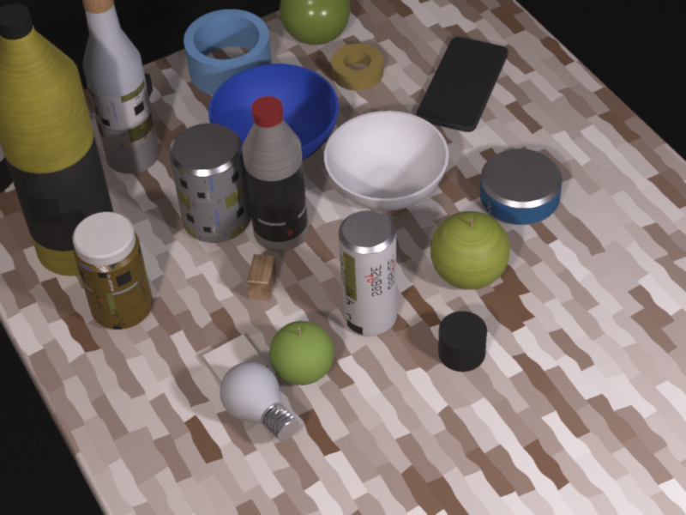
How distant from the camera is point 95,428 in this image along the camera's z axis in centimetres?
130.0

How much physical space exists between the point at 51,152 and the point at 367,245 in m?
0.31

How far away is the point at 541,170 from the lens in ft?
4.73

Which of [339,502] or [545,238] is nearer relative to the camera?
[339,502]

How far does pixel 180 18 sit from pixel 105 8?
1516 millimetres

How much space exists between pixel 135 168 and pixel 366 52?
0.30 m

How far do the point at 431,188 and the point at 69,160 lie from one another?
14.61 inches

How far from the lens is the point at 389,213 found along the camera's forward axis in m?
1.46

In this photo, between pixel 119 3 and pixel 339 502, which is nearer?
pixel 339 502

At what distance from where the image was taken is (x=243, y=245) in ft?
4.72

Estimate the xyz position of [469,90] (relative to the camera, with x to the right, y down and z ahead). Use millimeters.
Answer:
(144, -190, 1563)

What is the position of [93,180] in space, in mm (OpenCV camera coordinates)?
(-244, -75, 1347)

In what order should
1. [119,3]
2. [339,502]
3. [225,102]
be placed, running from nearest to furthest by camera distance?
1. [339,502]
2. [225,102]
3. [119,3]

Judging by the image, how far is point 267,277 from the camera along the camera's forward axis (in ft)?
4.50

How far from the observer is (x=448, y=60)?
159.6 cm

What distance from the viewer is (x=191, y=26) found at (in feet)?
5.22

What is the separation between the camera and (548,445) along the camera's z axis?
49.94 inches
